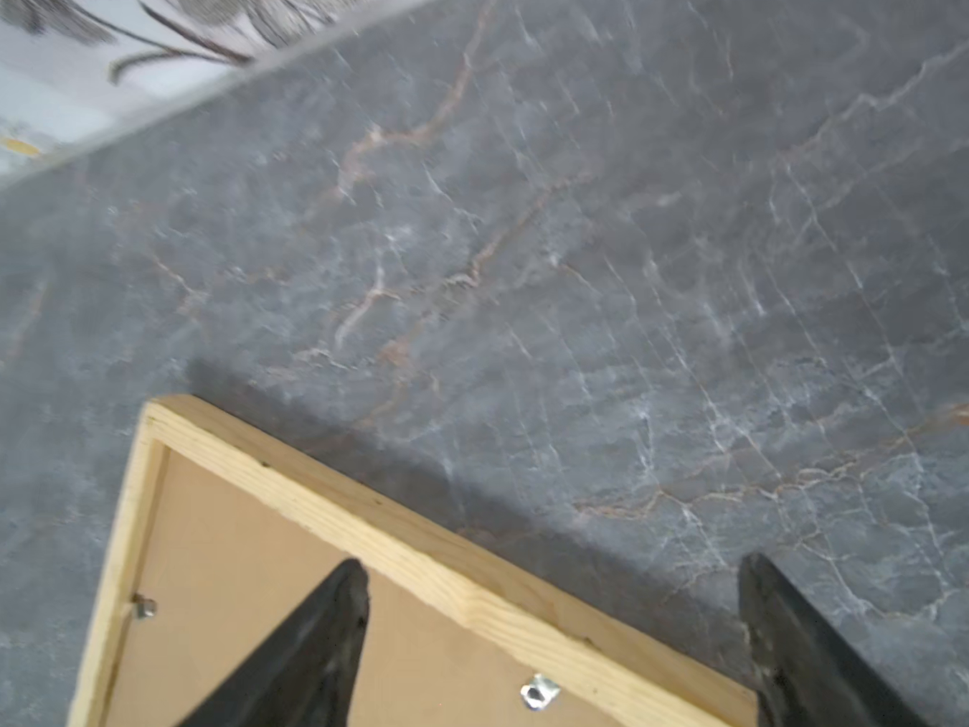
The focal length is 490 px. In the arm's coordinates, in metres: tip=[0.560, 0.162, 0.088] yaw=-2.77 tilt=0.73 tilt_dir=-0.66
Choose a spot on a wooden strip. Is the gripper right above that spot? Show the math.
Wooden strip: at (657, 691)
Where the gripper would land: (638, 506)
Gap right in the image ≈ 0.008 m
Gap up in the image ≈ -0.042 m
Image right, in the arm's axes = (cos(yaw), sin(yaw)) = (cos(-2.77), sin(-2.77)) = (-0.932, -0.363)
Image up, in the arm's axes = (-sin(yaw), cos(yaw)) = (0.363, -0.932)
Move = gap right · image right + gap up · image up = 0.008 · (-0.932, -0.363) + (-0.042) · (0.363, -0.932) = (-0.023, 0.036) m
Goal = tip + move = (0.560, 0.162) + (-0.023, 0.036) = (0.537, 0.198) m
Distance to move = √((-0.023)² + 0.036²) = 0.043 m
Lined up (within 0.02 m)? 0.043 ≥ 0.02, so no
